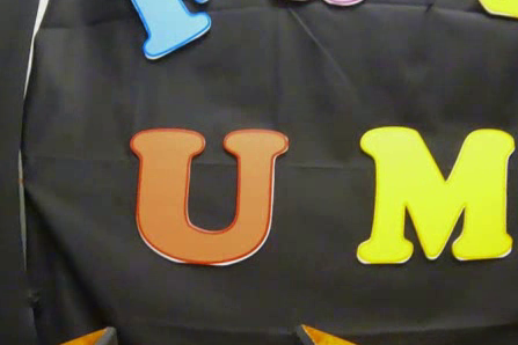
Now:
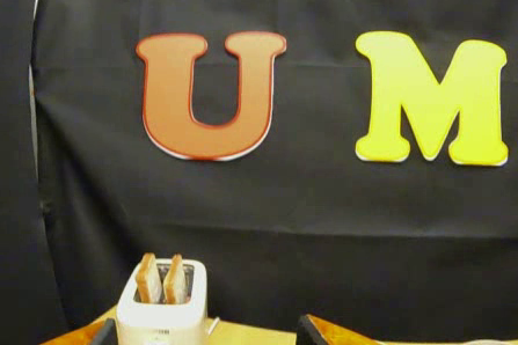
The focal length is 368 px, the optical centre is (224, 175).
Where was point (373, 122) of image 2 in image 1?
[376, 225]
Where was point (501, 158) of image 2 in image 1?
[504, 250]
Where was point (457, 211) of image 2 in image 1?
[457, 304]
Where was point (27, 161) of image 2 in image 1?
[15, 250]
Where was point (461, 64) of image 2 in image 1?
[469, 157]
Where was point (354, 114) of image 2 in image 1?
[356, 216]
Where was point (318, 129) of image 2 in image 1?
[319, 233]
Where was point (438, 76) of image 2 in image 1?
[444, 173]
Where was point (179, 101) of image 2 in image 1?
[174, 203]
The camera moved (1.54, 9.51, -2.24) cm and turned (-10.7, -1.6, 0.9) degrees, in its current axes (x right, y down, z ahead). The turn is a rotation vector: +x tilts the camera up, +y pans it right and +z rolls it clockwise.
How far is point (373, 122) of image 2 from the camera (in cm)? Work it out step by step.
Match in image 1: (376, 225)
Lens distortion: too large to triangulate
Depth by eye ≈ 67.3 cm
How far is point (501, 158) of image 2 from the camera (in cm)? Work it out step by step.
Match in image 1: (504, 250)
Lens distortion: too large to triangulate
Depth by eye ≈ 60.6 cm
